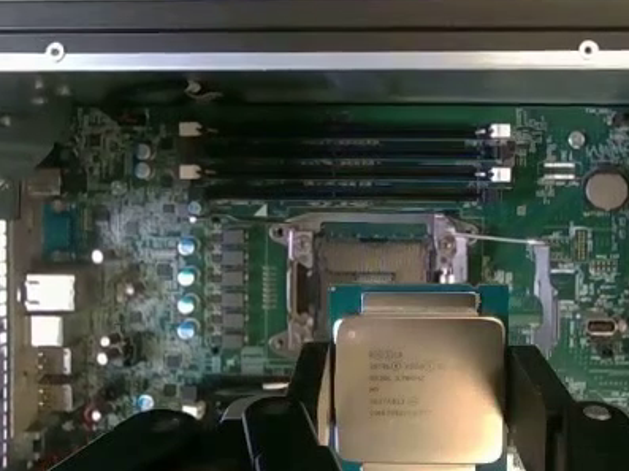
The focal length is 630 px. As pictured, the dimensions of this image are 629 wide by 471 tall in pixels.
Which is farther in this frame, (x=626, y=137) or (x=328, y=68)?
(x=626, y=137)

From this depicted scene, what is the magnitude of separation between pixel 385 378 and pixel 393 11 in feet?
0.29

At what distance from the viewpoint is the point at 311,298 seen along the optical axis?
1.012 feet

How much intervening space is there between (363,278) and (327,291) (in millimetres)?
19

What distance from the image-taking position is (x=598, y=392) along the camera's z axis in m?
0.30

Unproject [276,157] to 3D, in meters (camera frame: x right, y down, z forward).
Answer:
(-0.018, -0.039, 0.310)

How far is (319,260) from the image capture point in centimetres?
30.6

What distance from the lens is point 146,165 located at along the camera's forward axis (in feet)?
1.04

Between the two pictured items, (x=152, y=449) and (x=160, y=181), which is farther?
(x=160, y=181)

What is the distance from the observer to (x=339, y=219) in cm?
30.6

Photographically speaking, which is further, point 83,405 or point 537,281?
point 83,405

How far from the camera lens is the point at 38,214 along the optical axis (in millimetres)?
309

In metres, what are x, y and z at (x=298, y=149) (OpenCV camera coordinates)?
(-0.008, -0.043, 0.308)

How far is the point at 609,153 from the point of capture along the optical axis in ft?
0.96

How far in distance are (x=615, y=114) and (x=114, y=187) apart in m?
0.25

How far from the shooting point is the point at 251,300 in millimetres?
318

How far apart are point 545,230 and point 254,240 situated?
14.4 centimetres

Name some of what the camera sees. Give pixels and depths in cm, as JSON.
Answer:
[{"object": "cpu", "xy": [419, 387], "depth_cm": 14.1}]
